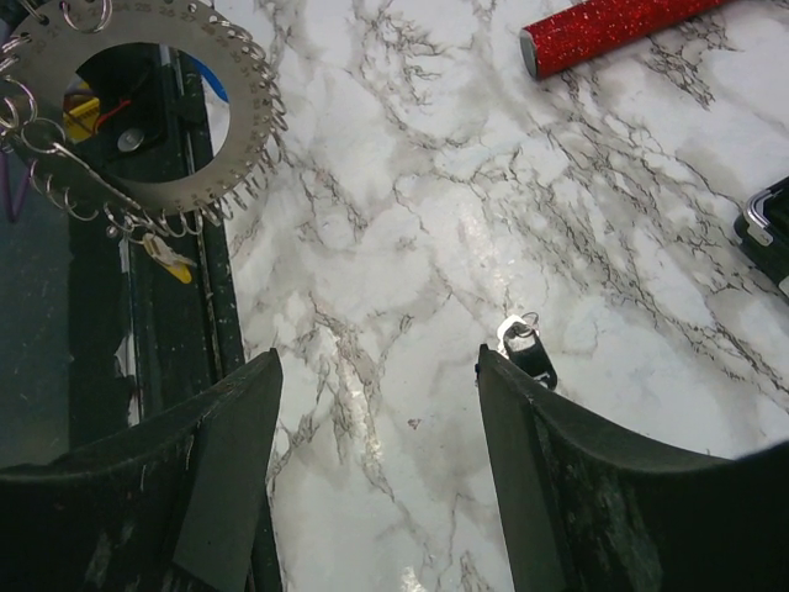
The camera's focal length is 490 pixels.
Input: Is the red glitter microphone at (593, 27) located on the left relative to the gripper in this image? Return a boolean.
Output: False
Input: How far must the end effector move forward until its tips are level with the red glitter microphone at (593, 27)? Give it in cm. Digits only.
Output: 29.7
